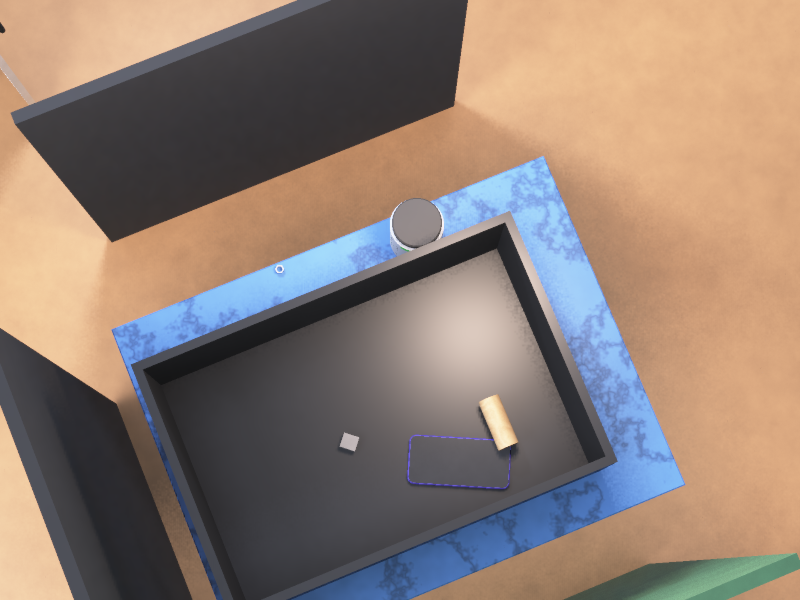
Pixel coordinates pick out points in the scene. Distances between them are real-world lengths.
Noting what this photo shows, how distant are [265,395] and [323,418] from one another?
98 mm

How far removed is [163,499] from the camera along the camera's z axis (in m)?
3.72

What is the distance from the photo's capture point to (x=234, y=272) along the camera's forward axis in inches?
149.30

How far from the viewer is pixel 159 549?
347.3 cm

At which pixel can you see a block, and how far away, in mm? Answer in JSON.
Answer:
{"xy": [349, 442], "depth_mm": 2875}

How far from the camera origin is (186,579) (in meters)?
3.70

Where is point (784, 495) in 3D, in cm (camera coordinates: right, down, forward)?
(77.7, 39.5, 372.9)

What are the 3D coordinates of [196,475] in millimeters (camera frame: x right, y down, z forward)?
(-317, 273, 2876)

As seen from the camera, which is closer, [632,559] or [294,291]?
[294,291]

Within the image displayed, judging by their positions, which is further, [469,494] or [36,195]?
[36,195]

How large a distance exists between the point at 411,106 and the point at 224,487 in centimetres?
111.2

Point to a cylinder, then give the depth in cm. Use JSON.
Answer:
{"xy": [498, 422], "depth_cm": 285.2}

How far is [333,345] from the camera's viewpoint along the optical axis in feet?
9.55

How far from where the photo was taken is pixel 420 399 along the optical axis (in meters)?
2.90

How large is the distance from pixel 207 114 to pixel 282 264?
0.39m

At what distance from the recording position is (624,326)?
12.399ft

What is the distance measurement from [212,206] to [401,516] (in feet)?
3.77

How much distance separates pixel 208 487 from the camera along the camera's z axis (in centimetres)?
287.6

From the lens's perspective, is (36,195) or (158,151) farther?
(36,195)
